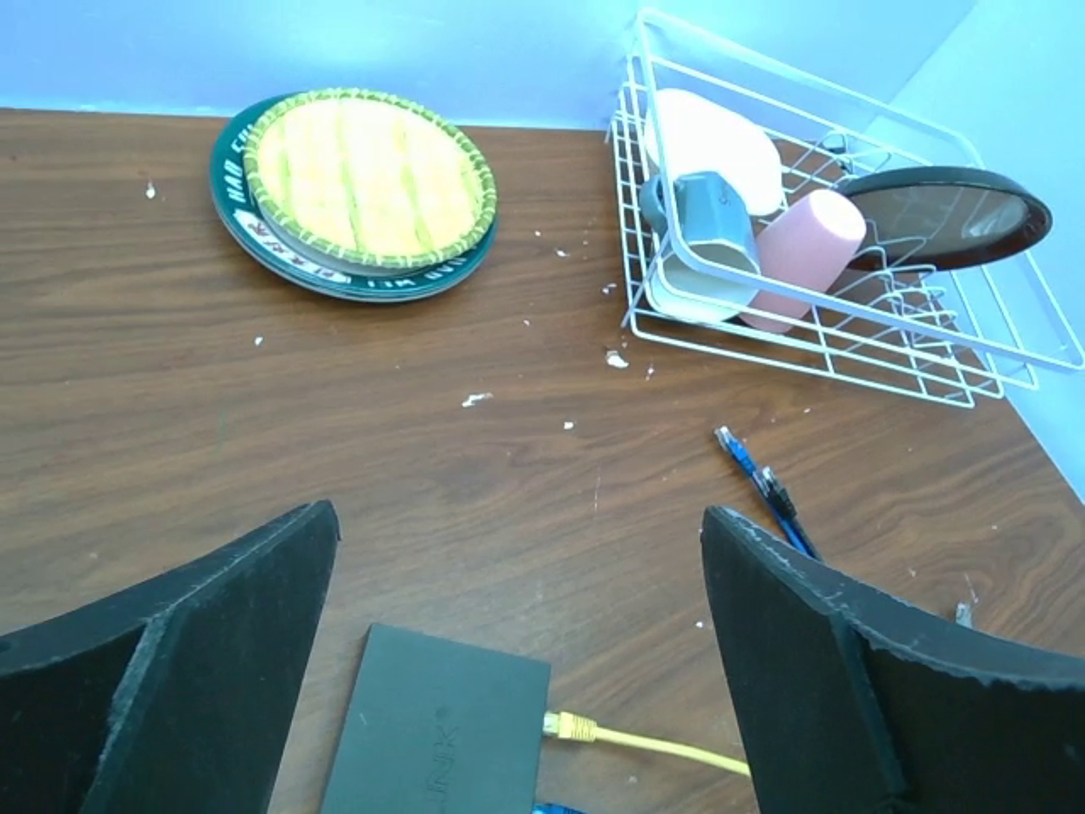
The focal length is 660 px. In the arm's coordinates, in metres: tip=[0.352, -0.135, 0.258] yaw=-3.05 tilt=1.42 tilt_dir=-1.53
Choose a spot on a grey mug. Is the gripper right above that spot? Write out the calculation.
Grey mug: pixel (712, 223)
Spot straight below the gripper: (383, 692)
Gap right in the image ≈ 0.184 m
Gap up in the image ≈ 0.320 m
Image right, in the arm's axes = (cos(yaw), sin(yaw)) = (cos(-3.05), sin(-3.05)) = (-0.996, -0.091)
Image up, in the arm's axes = (-sin(yaw), cos(yaw)) = (0.091, -0.996)
Move = gap right × image right + gap up × image up = 0.184 × (-0.996, -0.091) + 0.320 × (0.091, -0.996) = (-0.154, -0.335) m
Goal = tip + move = (0.352, -0.135) + (-0.154, -0.335) = (0.198, -0.470) m
Length of the move = √((-0.154)² + (-0.335)²) = 0.369 m
Lined up (within 0.02 m)? 0.369 ≥ 0.02, so no
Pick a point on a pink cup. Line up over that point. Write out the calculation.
Pink cup: pixel (811, 255)
Spot straight below the gripper: (383, 692)
Gap right in the image ≈ 0.271 m
Gap up in the image ≈ 0.317 m
Image right, in the arm's axes = (cos(yaw), sin(yaw)) = (cos(-3.05), sin(-3.05)) = (-0.996, -0.091)
Image up, in the arm's axes = (-sin(yaw), cos(yaw)) = (0.091, -0.996)
Move = gap right × image right + gap up × image up = 0.271 × (-0.996, -0.091) + 0.317 × (0.091, -0.996) = (-0.241, -0.340) m
Goal = tip + move = (0.352, -0.135) + (-0.241, -0.340) = (0.111, -0.475) m
Length of the move = √((-0.241)² + (-0.340)²) = 0.417 m
Lined up to begin with (within 0.02 m)? 0.417 ≥ 0.02, so no
